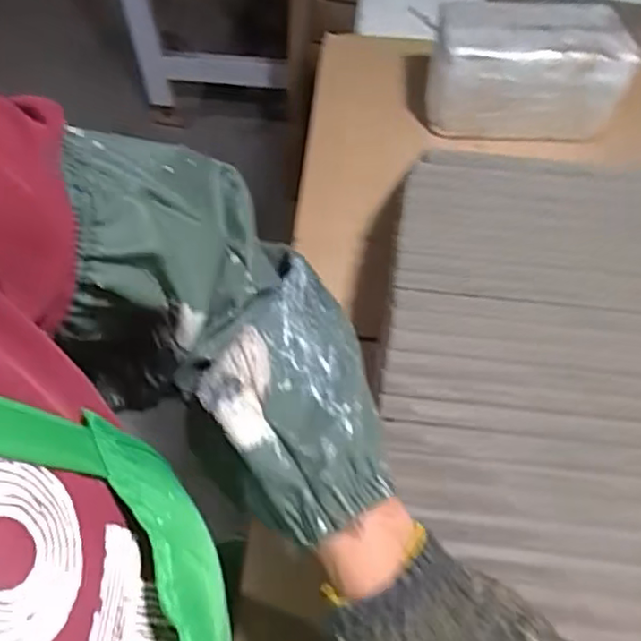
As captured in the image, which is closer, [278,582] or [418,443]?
[418,443]

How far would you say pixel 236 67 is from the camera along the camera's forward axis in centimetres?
216.4

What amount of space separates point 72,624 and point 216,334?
0.17 m

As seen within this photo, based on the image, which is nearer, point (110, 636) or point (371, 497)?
point (110, 636)

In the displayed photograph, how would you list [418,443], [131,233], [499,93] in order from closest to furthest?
1. [131,233]
2. [418,443]
3. [499,93]

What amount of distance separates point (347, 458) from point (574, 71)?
1.745 ft

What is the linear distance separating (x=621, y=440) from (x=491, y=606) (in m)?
0.16

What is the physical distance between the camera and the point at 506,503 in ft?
1.17

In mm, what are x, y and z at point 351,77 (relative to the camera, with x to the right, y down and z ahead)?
(40, -310, 795)

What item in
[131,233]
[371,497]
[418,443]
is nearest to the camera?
[131,233]

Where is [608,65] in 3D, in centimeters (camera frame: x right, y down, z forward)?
(29.0, -25.6, 62.1)

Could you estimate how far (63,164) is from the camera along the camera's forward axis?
25.5 cm

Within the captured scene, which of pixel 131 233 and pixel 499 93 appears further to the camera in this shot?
pixel 499 93

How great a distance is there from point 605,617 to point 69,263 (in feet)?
1.04

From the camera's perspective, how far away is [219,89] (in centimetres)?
232.1

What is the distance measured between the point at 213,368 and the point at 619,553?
0.820 ft

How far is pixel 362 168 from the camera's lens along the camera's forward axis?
72.8 cm

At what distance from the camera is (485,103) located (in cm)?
66.7

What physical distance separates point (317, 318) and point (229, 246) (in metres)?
0.07

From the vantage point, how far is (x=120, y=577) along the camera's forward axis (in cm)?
19.3

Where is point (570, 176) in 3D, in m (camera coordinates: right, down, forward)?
(0.210, -0.120, 0.515)

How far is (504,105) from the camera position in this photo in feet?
2.19

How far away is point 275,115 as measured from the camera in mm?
2314
